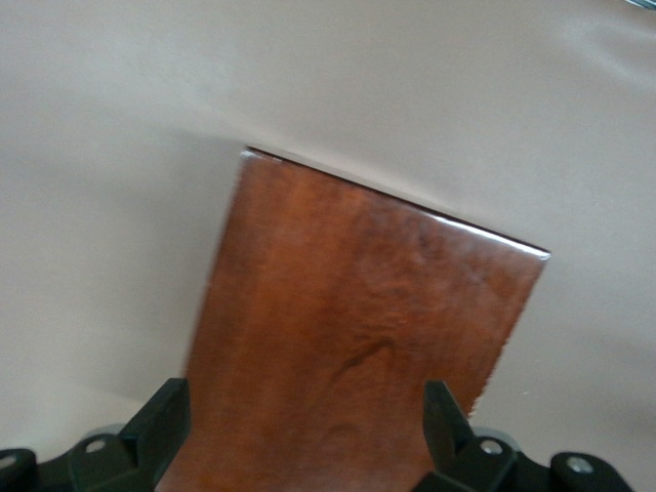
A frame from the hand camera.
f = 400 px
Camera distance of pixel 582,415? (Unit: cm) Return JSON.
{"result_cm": 61.0}
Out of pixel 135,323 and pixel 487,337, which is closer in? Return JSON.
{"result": "pixel 487,337"}
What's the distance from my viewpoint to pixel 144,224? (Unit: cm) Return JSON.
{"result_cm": 51.8}
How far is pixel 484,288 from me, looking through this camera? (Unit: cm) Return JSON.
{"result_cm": 33.0}
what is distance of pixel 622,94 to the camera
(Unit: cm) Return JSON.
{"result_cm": 49.8}
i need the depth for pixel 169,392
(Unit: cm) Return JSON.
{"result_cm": 13.4}
